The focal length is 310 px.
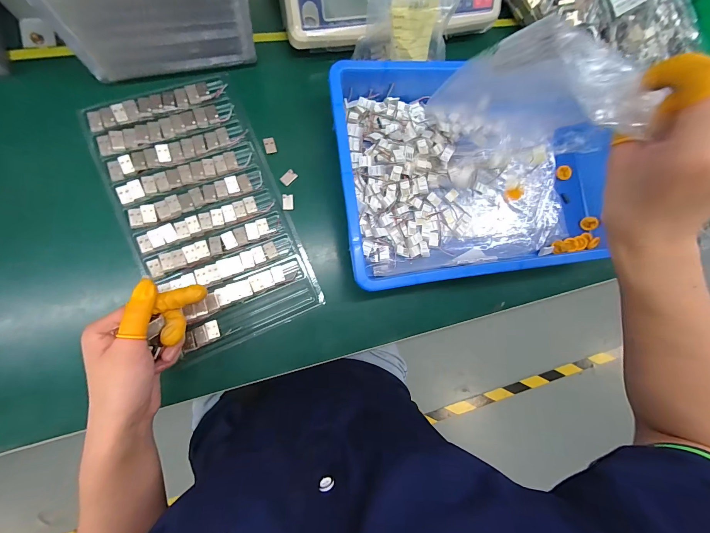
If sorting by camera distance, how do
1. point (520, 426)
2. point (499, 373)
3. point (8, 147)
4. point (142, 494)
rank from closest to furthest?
point (142, 494)
point (8, 147)
point (520, 426)
point (499, 373)

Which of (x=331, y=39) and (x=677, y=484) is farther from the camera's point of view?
(x=331, y=39)

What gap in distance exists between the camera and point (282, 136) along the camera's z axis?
368mm

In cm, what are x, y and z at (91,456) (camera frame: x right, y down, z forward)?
(-19.8, 14.3, 23.0)

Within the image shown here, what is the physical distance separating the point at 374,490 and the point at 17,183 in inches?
18.08

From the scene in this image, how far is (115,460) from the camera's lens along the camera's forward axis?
0.235m

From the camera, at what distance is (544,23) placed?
211 millimetres

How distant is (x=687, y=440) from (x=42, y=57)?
73.0cm

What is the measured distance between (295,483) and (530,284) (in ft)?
1.141

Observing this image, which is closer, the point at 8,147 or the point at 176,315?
the point at 176,315

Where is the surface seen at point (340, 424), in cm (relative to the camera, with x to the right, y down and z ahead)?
(-1.4, 14.5, 28.3)

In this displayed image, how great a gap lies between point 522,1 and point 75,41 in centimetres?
52.1

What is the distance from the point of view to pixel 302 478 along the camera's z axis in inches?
8.50

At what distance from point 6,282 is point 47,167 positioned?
128 mm

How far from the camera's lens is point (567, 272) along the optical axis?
0.397 m

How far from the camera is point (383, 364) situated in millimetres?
523

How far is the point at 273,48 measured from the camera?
14.60 inches

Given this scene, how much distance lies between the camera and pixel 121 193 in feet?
1.056

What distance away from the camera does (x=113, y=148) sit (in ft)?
1.062

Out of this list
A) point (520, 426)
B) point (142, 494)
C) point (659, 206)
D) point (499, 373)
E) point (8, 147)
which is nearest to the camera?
point (659, 206)

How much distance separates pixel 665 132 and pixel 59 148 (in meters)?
0.533

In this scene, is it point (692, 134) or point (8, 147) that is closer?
point (692, 134)

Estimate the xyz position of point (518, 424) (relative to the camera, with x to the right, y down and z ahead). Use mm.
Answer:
(528, 509, 991)
